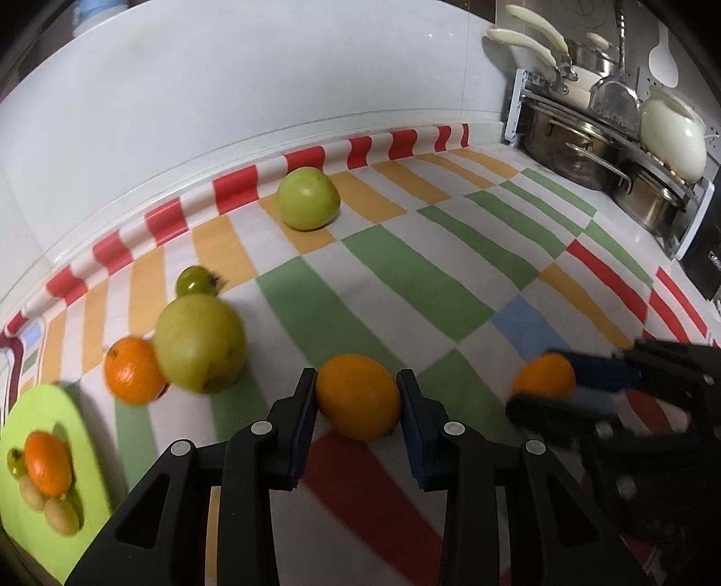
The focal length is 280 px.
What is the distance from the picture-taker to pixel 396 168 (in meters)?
0.29

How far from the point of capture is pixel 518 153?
0.39 m

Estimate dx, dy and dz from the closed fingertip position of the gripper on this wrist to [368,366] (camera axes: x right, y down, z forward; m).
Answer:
(0.005, -0.011, -0.024)

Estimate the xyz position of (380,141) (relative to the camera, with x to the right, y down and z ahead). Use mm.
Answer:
(27, -191, 280)

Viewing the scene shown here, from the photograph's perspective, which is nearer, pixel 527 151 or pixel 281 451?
pixel 281 451

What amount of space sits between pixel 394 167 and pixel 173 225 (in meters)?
0.25

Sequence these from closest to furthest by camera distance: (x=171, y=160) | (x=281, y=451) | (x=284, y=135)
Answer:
1. (x=281, y=451)
2. (x=171, y=160)
3. (x=284, y=135)

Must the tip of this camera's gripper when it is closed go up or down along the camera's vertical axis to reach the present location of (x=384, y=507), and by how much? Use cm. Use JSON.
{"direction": "down", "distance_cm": 5.0}

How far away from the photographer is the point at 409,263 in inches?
7.38

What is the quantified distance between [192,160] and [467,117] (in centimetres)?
40.8

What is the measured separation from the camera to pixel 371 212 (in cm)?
23.0

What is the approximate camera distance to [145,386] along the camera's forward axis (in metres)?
0.11

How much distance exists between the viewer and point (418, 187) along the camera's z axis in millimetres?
263

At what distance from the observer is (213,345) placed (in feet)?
0.35

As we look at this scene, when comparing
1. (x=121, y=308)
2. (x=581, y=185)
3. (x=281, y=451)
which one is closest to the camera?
(x=281, y=451)

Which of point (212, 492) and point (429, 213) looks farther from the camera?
point (429, 213)

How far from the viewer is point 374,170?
29.0 cm

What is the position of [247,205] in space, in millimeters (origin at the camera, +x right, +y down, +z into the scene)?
(-108, -99, 245)

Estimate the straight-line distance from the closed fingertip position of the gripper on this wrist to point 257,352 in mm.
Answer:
58

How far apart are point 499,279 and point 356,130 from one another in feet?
0.76

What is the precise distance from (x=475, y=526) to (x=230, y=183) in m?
0.28

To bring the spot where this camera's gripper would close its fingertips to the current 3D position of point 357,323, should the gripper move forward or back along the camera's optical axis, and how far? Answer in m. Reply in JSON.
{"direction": "forward", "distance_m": 0.026}

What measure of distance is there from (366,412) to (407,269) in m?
0.11

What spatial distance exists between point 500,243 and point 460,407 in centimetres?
14.9

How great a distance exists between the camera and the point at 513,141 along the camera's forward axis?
40.3 centimetres

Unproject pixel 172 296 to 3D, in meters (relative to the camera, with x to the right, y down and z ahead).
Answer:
(-0.137, -0.008, 0.173)

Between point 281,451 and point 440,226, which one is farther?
point 440,226
